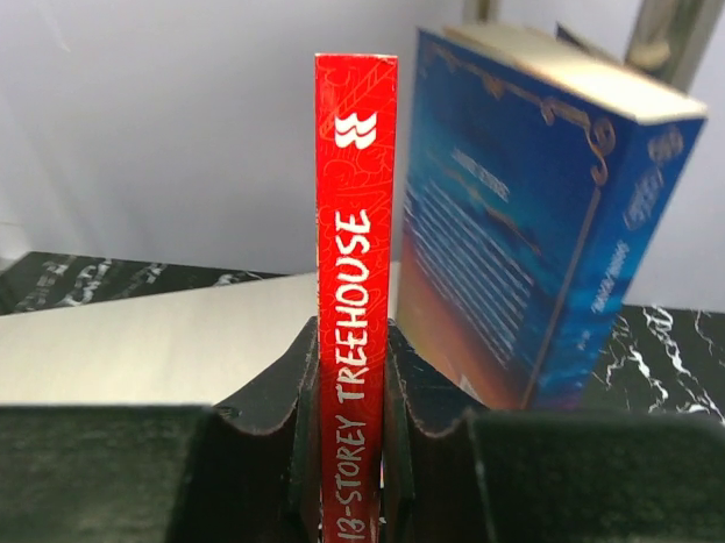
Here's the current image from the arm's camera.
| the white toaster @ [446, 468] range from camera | White toaster not visible |
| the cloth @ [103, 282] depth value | No cloth in view |
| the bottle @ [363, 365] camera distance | Not in frame |
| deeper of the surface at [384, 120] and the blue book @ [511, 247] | The blue book @ [511, 247] |
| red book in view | True |
